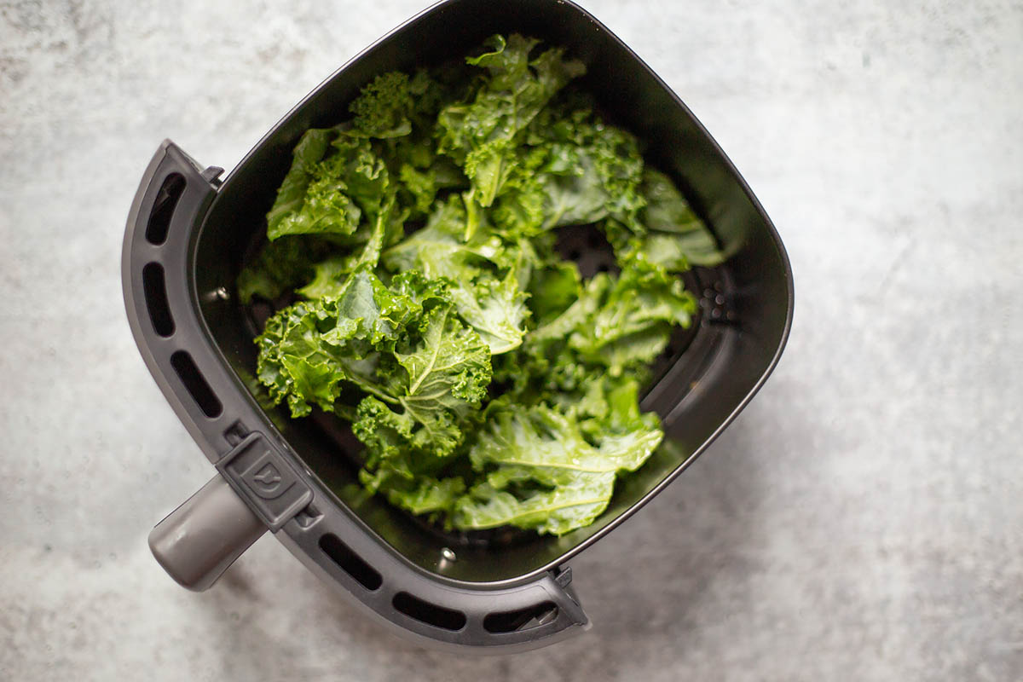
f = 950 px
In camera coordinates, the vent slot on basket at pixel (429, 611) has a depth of 40.2 cm.
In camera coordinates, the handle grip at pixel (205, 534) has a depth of 37.2 cm.
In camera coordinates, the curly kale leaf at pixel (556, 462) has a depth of 42.5 cm.
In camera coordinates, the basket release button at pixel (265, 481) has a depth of 37.7 cm.
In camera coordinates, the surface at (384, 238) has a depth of 42.8 cm.
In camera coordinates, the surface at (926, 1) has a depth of 49.7 cm.
